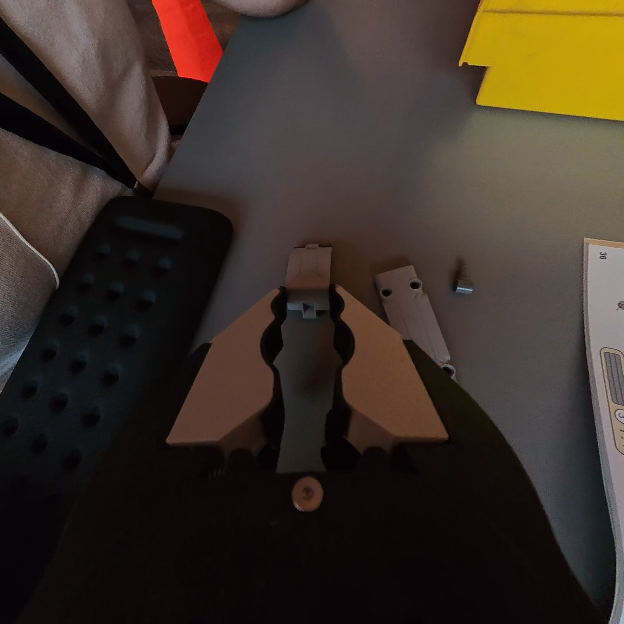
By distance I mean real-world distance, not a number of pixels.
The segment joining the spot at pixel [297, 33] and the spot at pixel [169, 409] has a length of 30.9 centimetres.
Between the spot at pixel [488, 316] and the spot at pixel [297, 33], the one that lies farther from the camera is the spot at pixel [297, 33].
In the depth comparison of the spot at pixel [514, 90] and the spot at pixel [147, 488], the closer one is the spot at pixel [147, 488].
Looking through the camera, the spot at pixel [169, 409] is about 7.1 centimetres away.
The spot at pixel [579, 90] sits 15.1 centimetres from the camera.
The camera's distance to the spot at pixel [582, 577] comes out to 10.8 centimetres.
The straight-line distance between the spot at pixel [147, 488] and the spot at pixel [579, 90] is 26.8 centimetres.
